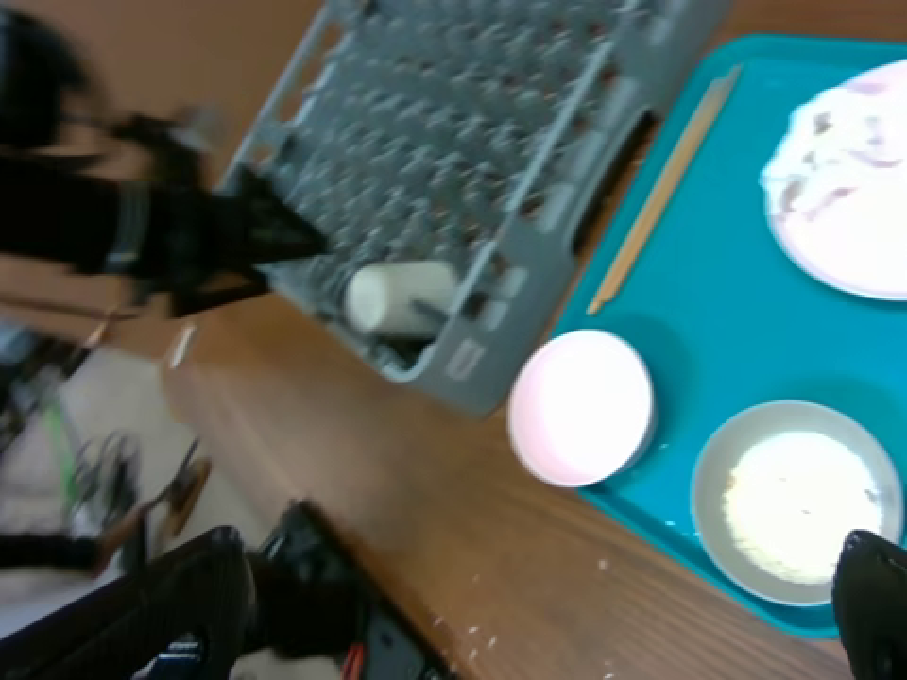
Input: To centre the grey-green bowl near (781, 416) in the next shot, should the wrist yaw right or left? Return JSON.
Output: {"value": "right"}
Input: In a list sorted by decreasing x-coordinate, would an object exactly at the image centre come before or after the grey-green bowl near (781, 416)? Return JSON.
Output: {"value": "after"}
